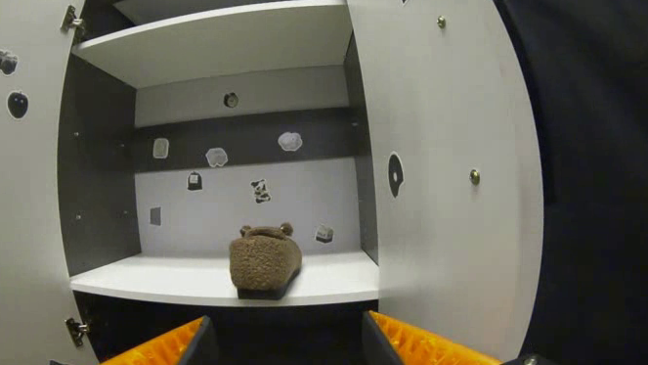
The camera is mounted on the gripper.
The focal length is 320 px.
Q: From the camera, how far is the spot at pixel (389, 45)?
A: 24.7 centimeters
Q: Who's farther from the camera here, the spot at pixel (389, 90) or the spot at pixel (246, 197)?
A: the spot at pixel (246, 197)
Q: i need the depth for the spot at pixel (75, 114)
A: 39.4 centimeters
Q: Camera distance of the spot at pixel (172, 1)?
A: 48.4 centimeters
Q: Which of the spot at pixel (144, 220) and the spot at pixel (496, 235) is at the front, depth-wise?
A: the spot at pixel (496, 235)
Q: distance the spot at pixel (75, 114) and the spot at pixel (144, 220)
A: 34.6 centimeters
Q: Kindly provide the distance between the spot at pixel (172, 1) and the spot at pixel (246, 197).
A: 51.5 centimeters
